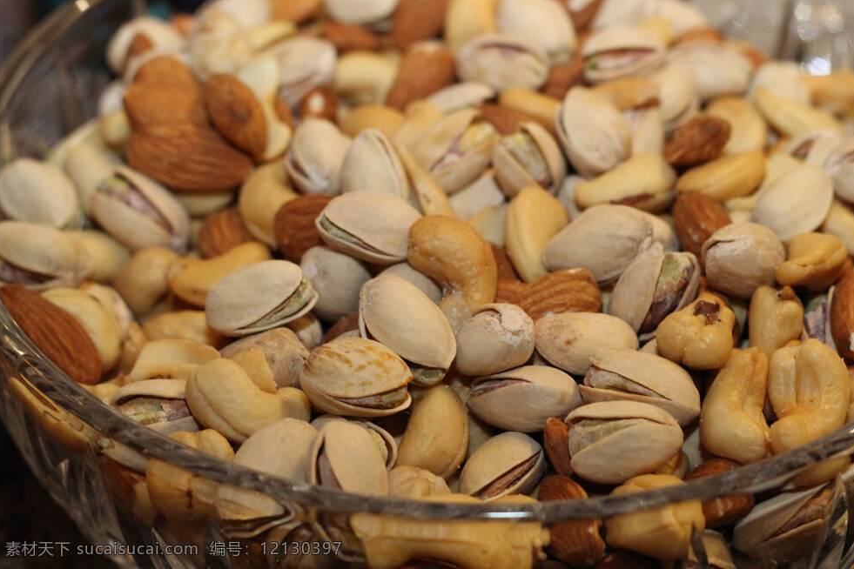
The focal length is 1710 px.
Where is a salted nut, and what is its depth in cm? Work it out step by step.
Location: (356, 378)
Opposite edges: (301, 370), (406, 386)
Span in pixels = √((406 - 301)² + (386 - 370)²) = 106 px
True span ≈ 1.7 cm
Distance from the camera = focal length · true span / span in pixels = 1710 · 1.7 / 106 = 27.4 cm
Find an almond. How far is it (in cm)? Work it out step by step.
Location: (186, 158)
Opposite edges: (127, 143), (249, 172)
Span in pixels = √((249 - 127)² + (172 - 143)²) = 125 px
True span ≈ 2.5 cm
Distance from the camera = focal length · true span / span in pixels = 1710 · 2.5 / 125 = 34.2 cm
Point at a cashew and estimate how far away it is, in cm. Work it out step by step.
Location: (238, 400)
Opposite edges: (185, 389), (308, 415)
Span in pixels = √((308 - 185)² + (415 - 389)²) = 126 px
True span ≈ 2.0 cm
Distance from the camera = focal length · true span / span in pixels = 1710 · 2.0 / 126 = 27.1 cm
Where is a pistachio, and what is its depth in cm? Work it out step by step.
Location: (641, 382)
Opposite edges: (588, 368), (700, 399)
Span in pixels = √((700 - 588)² + (399 - 368)²) = 116 px
True span ≈ 1.9 cm
Distance from the camera = focal length · true span / span in pixels = 1710 · 1.9 / 116 = 28.0 cm
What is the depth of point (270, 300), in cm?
29.4
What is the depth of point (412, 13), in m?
0.380
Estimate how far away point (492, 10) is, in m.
0.376
